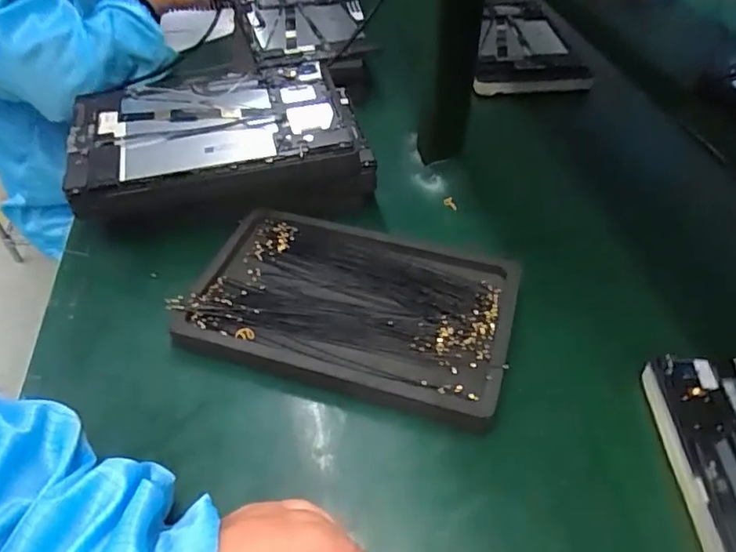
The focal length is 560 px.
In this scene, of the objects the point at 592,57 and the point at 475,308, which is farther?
the point at 592,57

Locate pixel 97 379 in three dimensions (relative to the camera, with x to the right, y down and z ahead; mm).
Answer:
(-199, 76, 411)

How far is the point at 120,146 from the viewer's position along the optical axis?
1.598 ft

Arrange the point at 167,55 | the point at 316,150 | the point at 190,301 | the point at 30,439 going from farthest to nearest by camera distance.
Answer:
1. the point at 167,55
2. the point at 316,150
3. the point at 190,301
4. the point at 30,439

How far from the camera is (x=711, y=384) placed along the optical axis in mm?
387

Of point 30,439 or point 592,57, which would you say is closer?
point 30,439

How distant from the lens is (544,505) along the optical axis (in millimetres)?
340

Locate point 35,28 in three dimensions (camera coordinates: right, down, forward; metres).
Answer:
(-0.372, -0.277, 0.625)

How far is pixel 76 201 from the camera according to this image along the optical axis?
17.84 inches

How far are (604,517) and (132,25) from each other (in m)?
0.721

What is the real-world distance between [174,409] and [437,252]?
0.243 m

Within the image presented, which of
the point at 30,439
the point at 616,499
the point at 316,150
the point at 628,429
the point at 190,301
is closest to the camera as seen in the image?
the point at 30,439

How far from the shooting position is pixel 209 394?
40.6 centimetres

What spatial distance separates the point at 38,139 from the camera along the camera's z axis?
2.518 feet

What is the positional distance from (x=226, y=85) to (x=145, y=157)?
12.2 cm

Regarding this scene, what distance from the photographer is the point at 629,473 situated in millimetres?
356

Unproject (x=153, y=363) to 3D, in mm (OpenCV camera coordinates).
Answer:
(-163, 66, 423)

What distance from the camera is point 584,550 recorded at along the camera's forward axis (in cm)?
32.2

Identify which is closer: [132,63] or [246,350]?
[246,350]

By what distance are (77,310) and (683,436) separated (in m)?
0.459

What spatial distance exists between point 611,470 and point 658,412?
0.058 m

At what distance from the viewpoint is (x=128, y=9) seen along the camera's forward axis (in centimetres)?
68.7

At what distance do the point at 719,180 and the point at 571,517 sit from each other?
0.467 metres
